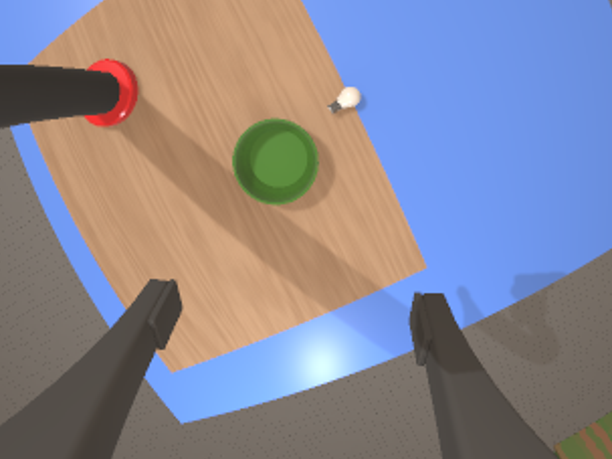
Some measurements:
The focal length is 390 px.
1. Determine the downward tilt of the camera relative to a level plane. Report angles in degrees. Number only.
73
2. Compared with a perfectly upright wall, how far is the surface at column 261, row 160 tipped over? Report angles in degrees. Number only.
88
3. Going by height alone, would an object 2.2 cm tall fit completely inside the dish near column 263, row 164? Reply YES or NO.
YES
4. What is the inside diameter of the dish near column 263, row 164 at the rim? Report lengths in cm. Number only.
9.4
